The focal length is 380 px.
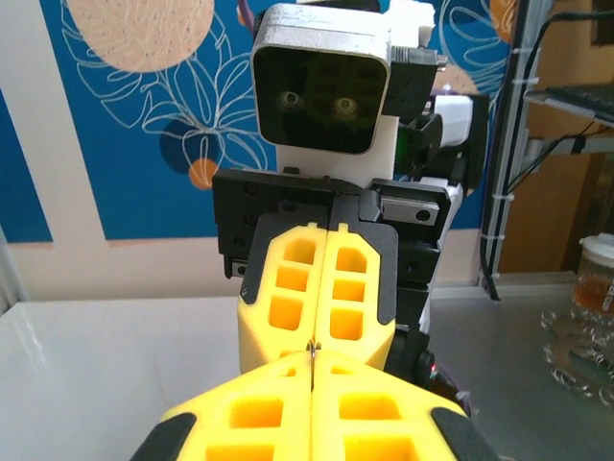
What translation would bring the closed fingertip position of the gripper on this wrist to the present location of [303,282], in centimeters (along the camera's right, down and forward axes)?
(-0.3, -1.7, 3.3)

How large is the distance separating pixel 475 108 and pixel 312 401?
0.460 m

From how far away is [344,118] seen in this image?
0.438 ft

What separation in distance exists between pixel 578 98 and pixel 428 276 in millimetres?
557

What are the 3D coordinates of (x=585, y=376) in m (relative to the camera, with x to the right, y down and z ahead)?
(0.413, 0.218, 0.555)

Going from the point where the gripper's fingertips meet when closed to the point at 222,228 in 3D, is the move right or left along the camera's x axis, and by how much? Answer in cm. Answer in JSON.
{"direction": "left", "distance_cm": 3.9}

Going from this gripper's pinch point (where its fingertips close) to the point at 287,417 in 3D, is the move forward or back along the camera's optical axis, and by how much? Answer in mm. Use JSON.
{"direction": "back", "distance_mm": 30}

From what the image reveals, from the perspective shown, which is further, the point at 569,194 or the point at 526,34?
the point at 569,194

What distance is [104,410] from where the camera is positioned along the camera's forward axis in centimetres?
54.3

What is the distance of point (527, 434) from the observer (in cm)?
48.3

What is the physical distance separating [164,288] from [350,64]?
2.629 feet

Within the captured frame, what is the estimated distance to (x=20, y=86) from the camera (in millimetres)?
660

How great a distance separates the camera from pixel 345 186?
6.33 inches

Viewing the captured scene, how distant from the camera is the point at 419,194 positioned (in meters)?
0.165

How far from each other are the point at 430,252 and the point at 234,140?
58.6cm

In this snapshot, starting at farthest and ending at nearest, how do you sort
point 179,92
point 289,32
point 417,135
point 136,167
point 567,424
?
point 136,167 → point 179,92 → point 567,424 → point 417,135 → point 289,32

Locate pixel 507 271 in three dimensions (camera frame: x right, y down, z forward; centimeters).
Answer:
(48.3, 10.0, 90.9)

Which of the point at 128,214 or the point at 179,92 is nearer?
the point at 179,92

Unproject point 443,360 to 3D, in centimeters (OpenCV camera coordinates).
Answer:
(22.0, 21.1, 60.6)

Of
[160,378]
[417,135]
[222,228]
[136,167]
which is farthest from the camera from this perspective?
[136,167]

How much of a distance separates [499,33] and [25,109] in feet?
2.748

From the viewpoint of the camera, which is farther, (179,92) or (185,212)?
(185,212)

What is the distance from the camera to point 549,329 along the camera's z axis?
65.6 cm

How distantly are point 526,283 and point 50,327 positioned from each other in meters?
0.967

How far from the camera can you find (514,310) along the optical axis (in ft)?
2.341

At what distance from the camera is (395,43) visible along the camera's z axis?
0.383 feet

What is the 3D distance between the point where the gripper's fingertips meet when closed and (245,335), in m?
0.031
